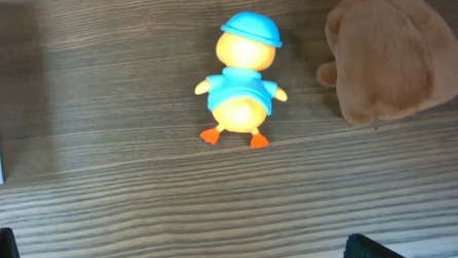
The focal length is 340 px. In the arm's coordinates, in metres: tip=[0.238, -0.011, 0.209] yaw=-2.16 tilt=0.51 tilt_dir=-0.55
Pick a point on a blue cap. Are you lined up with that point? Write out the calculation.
Blue cap: at (249, 25)
Going straight down, the gripper lands at: (192, 178)
Error right in the picture ≈ 0.047 m
Error up in the picture ≈ 0.128 m
Picture right, in the arm's axes = (cos(yaw), sin(yaw)) = (cos(-2.16), sin(-2.16)) = (-0.556, -0.831)
Picture up, in the arm's axes = (-sin(yaw), cos(yaw)) = (0.831, -0.556)
Move = error right × picture right + error up × picture up = 0.047 × (-0.556, -0.831) + 0.128 × (0.831, -0.556) = (0.080, -0.110) m
Target = tip + move = (0.238, -0.011) + (0.080, -0.110) = (0.318, -0.121) m
Length of the move = √(0.080² + (-0.110)²) = 0.136 m
Lined up (within 0.02 m)? 0.136 ≥ 0.02, so no
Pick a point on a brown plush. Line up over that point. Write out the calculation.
Brown plush: at (396, 73)
Going straight down, the gripper lands at: (192, 178)
Error right in the picture ≈ 0.149 m
Error up in the picture ≈ 0.081 m
Picture right, in the arm's axes = (cos(yaw), sin(yaw)) = (cos(-2.16), sin(-2.16)) = (-0.556, -0.831)
Picture up, in the arm's axes = (-sin(yaw), cos(yaw)) = (0.831, -0.556)
Move = error right × picture right + error up × picture up = 0.149 × (-0.556, -0.831) + 0.081 × (0.831, -0.556) = (-0.016, -0.169) m
Target = tip + move = (0.238, -0.011) + (-0.016, -0.169) = (0.222, -0.180) m
Length of the move = √((-0.016)² + (-0.169)²) = 0.170 m
Lined up to begin with (within 0.02 m)? 0.170 ≥ 0.02, so no
